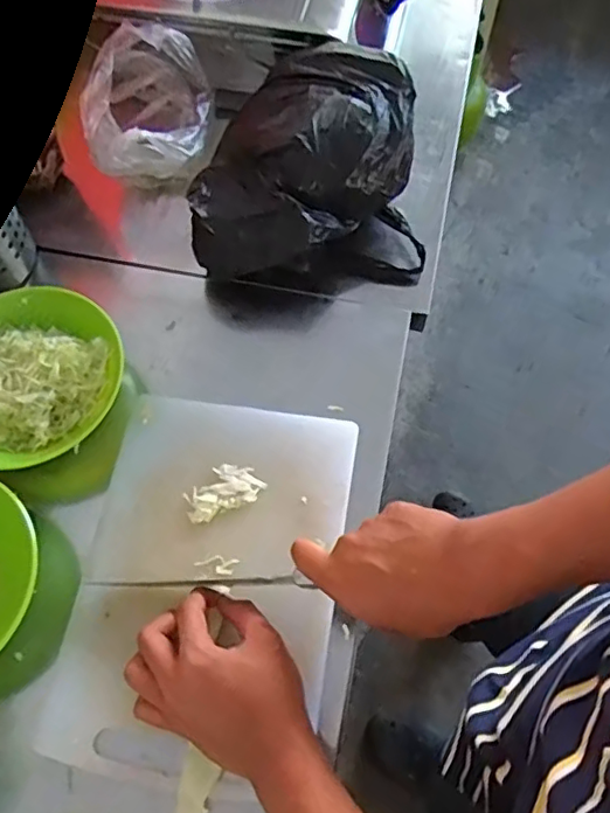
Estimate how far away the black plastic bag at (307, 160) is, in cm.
65.2
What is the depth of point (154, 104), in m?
0.626
